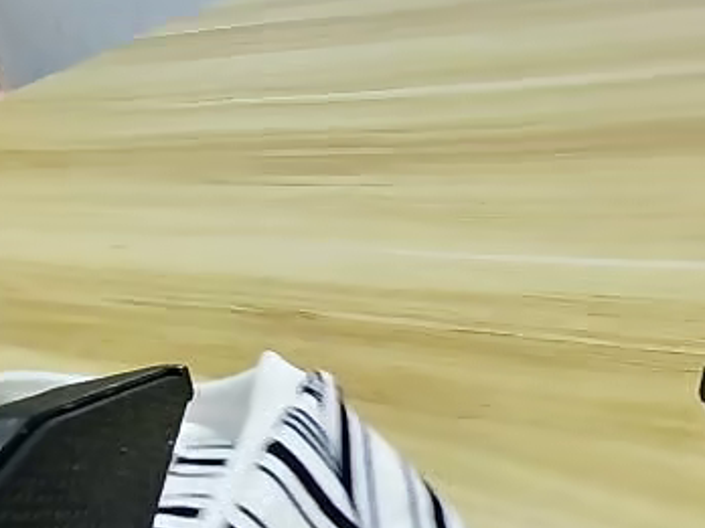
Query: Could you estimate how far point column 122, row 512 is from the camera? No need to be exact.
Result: 0.08m
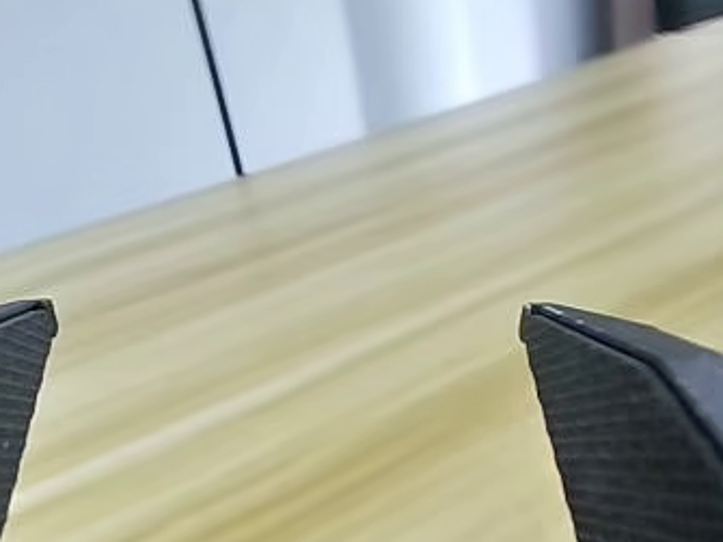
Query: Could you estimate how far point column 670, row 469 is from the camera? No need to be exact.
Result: 0.07m
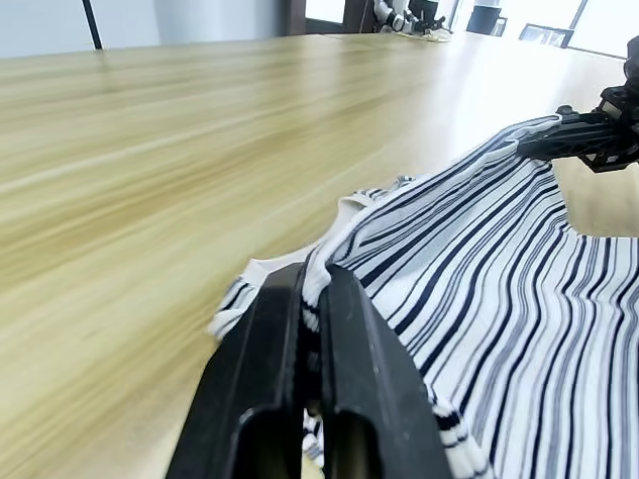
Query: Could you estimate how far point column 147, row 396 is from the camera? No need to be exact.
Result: 0.16m
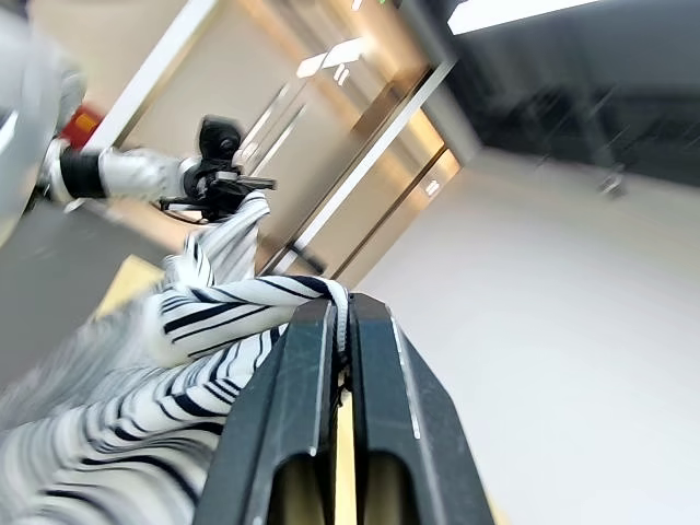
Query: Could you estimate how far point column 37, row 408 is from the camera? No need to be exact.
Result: 0.23m
